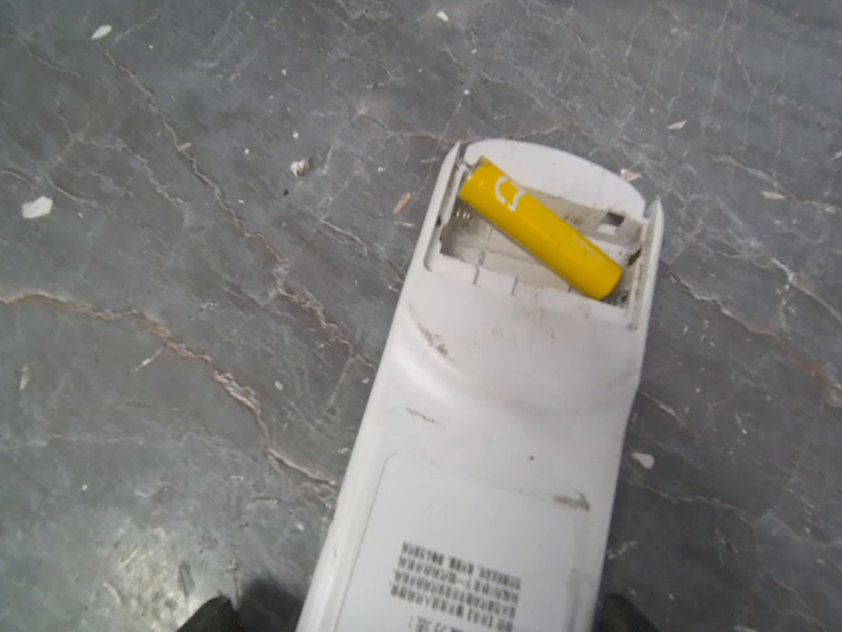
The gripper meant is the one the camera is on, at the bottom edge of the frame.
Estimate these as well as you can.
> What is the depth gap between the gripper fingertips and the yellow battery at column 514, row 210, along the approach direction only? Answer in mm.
Approx. 50 millimetres
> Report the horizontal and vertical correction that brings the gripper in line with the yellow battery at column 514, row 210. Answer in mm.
24 millimetres right; 70 millimetres up
